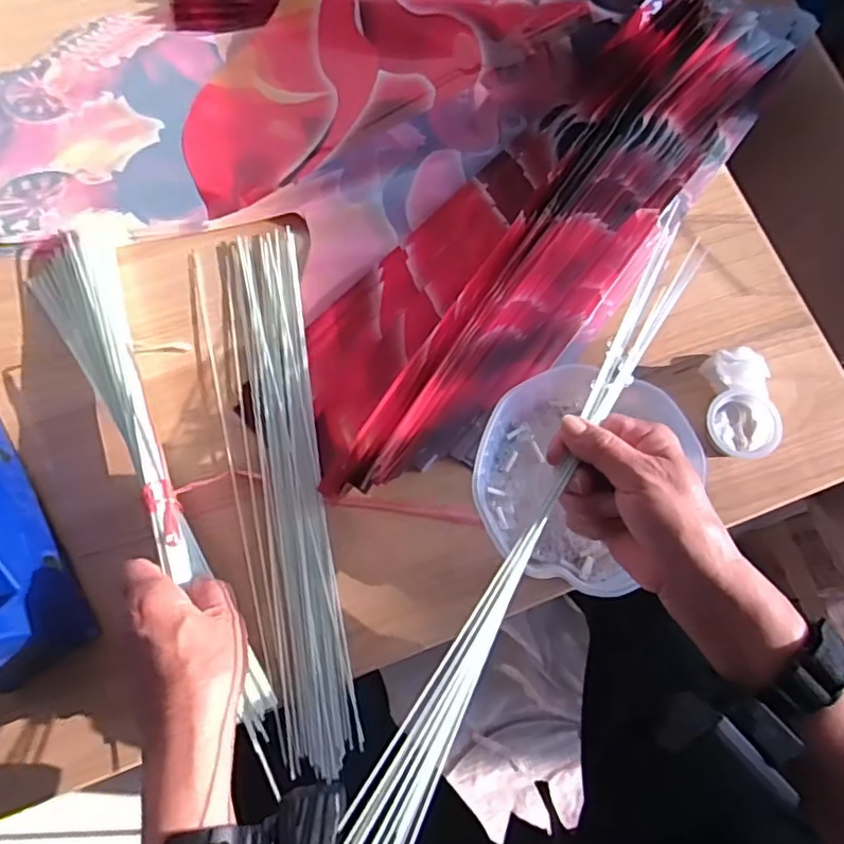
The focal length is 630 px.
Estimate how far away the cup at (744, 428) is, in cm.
49.0
